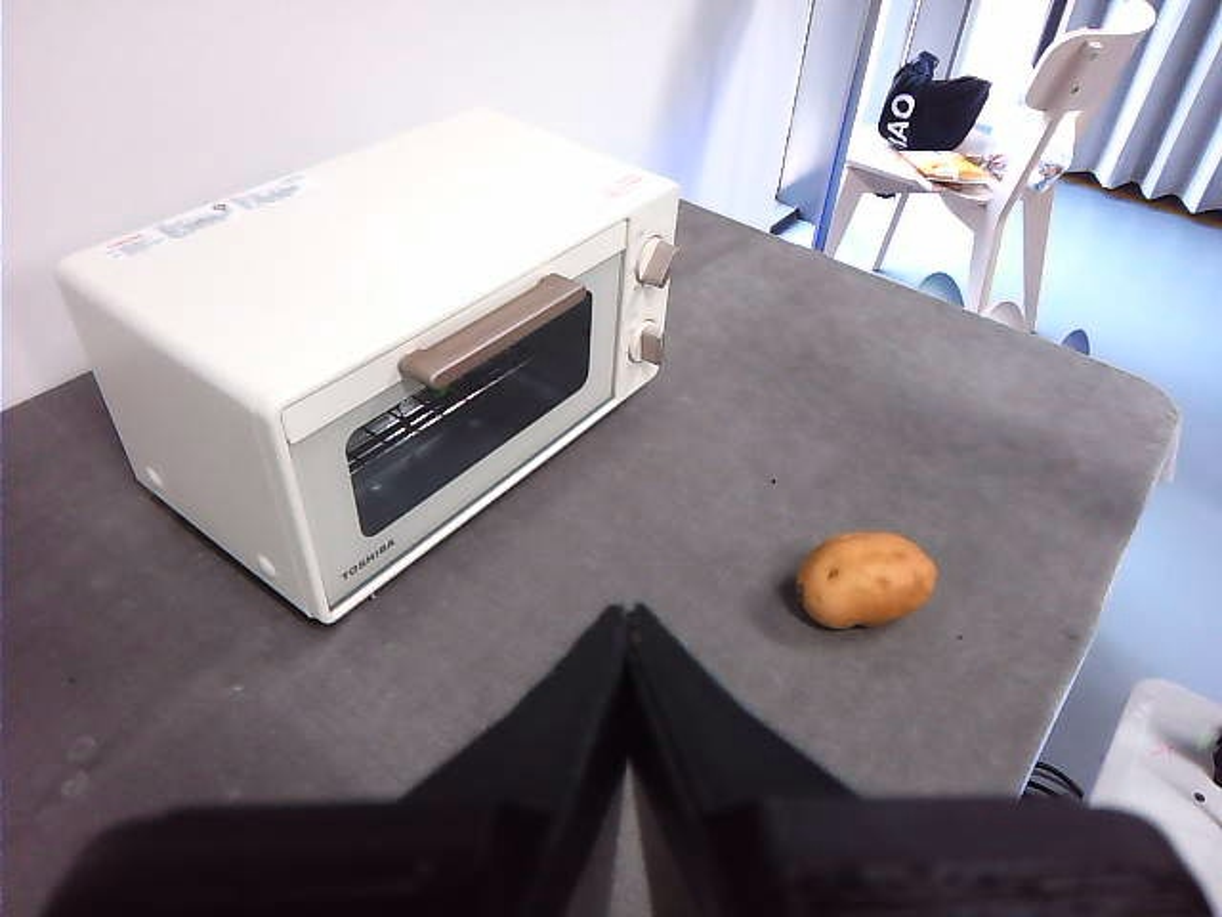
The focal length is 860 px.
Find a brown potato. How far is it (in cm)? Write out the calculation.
Pixel: (869, 579)
Opposite edges: (794, 586), (939, 572)
Span in pixels = sqrt((939 - 794)**2 + (586 - 572)**2) = 146 px
Physical span ~ 9.6 cm
Depth = focal length * physical span / span in pixels = 860 * 9.6 / 146 = 56.5 cm
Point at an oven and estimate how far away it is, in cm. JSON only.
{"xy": [380, 344], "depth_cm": 47.1}
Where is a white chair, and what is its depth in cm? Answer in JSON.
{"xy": [1077, 73], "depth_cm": 162.8}
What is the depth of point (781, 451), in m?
0.737
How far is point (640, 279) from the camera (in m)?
0.652
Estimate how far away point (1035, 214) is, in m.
2.092
